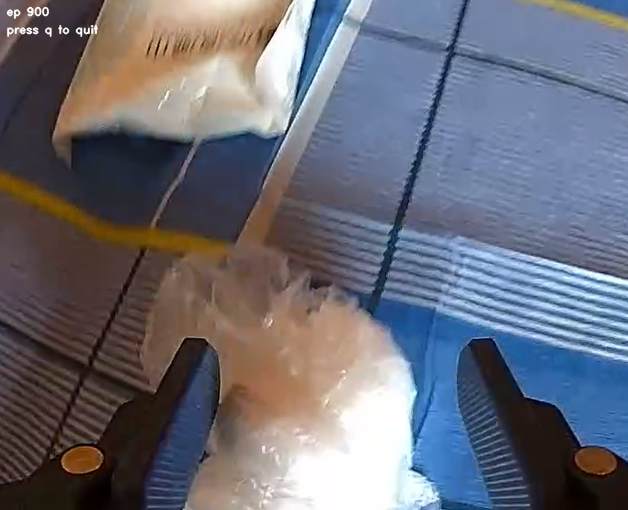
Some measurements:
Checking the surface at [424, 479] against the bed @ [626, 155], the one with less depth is the surface at [424, 479].
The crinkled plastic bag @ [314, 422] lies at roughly 0.11 metres from the camera.
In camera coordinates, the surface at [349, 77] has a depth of 0.20 metres.
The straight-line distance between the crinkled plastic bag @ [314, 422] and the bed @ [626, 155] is 0.14 metres.
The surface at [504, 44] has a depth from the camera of 0.20 metres.
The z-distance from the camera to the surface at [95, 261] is 0.18 metres.
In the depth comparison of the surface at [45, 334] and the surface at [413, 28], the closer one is the surface at [45, 334].
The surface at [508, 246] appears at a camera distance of 0.17 metres.
